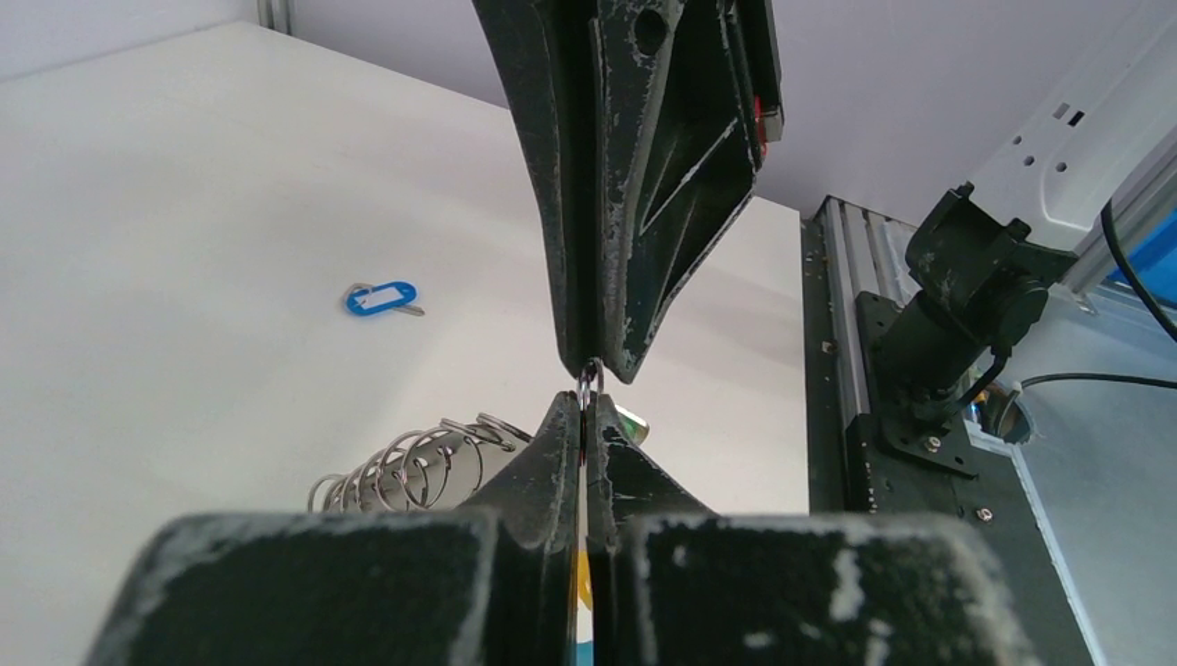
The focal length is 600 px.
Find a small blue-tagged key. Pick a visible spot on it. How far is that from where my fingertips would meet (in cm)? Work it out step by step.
Where the fingertips would meet: at (584, 407), depth ~ 14.9 cm
Small blue-tagged key: at (369, 299), depth ~ 39.9 cm
Forward = object depth - fingertip depth = 39.9 - 14.9 = 25.0 cm
Right of the fingertips ~ -14.7 cm
Down from the fingertips ~ -4.3 cm
Total distance = sqrt(forward**2 + right**2 + down**2) = sqrt(25.0**2 + (-14.7)**2 + (-4.3)**2) = 29.3 cm
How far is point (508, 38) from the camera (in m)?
0.137
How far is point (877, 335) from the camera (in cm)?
50.0
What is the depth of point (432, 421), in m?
0.343
